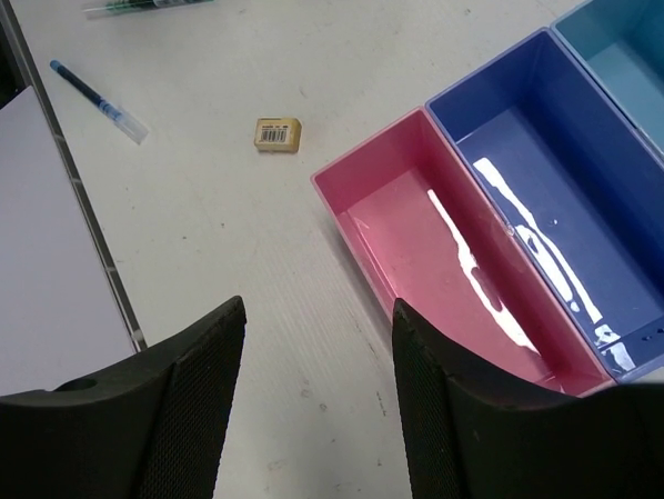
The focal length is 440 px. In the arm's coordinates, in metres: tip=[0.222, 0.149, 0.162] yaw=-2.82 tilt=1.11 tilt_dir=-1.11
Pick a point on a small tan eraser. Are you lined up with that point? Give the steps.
Small tan eraser: at (277, 133)
Going straight down, the gripper lands at: (386, 328)
Offset right in the picture ≈ -0.079 m
Offset up in the picture ≈ 0.143 m
Picture right, in the arm's axes = (cos(yaw), sin(yaw)) = (cos(-2.82), sin(-2.82)) = (-0.949, -0.316)
Picture up, in the arm's axes = (-sin(yaw), cos(yaw)) = (0.316, -0.949)
Move = offset right × picture right + offset up × picture up = -0.079 × (-0.949, -0.316) + 0.143 × (0.316, -0.949) = (0.120, -0.111) m
Target = tip + move = (0.222, 0.149) + (0.120, -0.111) = (0.342, 0.038) m
Length of the move = √(0.120² + (-0.111)²) = 0.163 m
Lined up (within 0.02 m)? 0.163 ≥ 0.02, so no
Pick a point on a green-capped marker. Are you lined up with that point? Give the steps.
Green-capped marker: at (149, 2)
Going straight down, the gripper lands at: (386, 328)
Offset right in the picture ≈ -0.214 m
Offset up in the picture ≈ 0.296 m
Picture right, in the arm's axes = (cos(yaw), sin(yaw)) = (cos(-2.82), sin(-2.82)) = (-0.949, -0.316)
Picture up, in the arm's axes = (-sin(yaw), cos(yaw)) = (0.316, -0.949)
Move = offset right × picture right + offset up × picture up = -0.214 × (-0.949, -0.316) + 0.296 × (0.316, -0.949) = (0.297, -0.213) m
Target = tip + move = (0.222, 0.149) + (0.297, -0.213) = (0.519, -0.064) m
Length of the move = √(0.297² + (-0.213)²) = 0.365 m
Lined up (within 0.02 m)? 0.365 ≥ 0.02, so no
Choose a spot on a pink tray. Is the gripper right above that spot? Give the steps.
Pink tray: at (425, 236)
Going straight down, the gripper lands at: (386, 328)
Offset right in the picture ≈ 0.028 m
Offset up in the picture ≈ 0.060 m
Picture right, in the arm's axes = (cos(yaw), sin(yaw)) = (cos(-2.82), sin(-2.82)) = (-0.949, -0.316)
Picture up, in the arm's axes = (-sin(yaw), cos(yaw)) = (0.316, -0.949)
Move = offset right × picture right + offset up × picture up = 0.028 × (-0.949, -0.316) + 0.060 × (0.316, -0.949) = (-0.008, -0.066) m
Target = tip + move = (0.222, 0.149) + (-0.008, -0.066) = (0.214, 0.083) m
Length of the move = √((-0.008)² + (-0.066)²) = 0.066 m
Lined up (within 0.02 m)? 0.066 ≥ 0.02, so no
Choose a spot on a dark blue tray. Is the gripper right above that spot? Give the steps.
Dark blue tray: at (597, 213)
Going straight down, the gripper lands at: (386, 328)
Offset right in the picture ≈ 0.132 m
Offset up in the picture ≈ 0.068 m
Picture right, in the arm's axes = (cos(yaw), sin(yaw)) = (cos(-2.82), sin(-2.82)) = (-0.949, -0.316)
Picture up, in the arm's axes = (-sin(yaw), cos(yaw)) = (0.316, -0.949)
Move = offset right × picture right + offset up × picture up = 0.132 × (-0.949, -0.316) + 0.068 × (0.316, -0.949) = (-0.104, -0.106) m
Target = tip + move = (0.222, 0.149) + (-0.104, -0.106) = (0.118, 0.043) m
Length of the move = √((-0.104)² + (-0.106)²) = 0.148 m
Lined up (within 0.02 m)? 0.148 ≥ 0.02, so no
